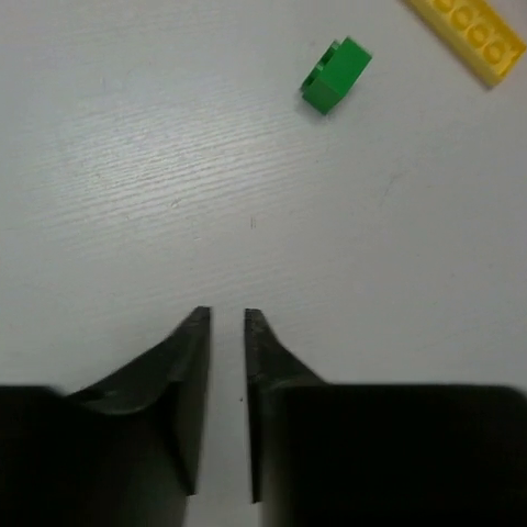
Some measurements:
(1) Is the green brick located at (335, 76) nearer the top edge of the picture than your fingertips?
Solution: Yes.
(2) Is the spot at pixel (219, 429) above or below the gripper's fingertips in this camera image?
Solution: In the camera image, the spot at pixel (219, 429) is below the gripper's fingertips.
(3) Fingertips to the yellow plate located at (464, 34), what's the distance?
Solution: About 265 mm from the yellow plate located at (464, 34).
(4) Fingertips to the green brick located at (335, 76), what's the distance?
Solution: About 168 mm from the green brick located at (335, 76).
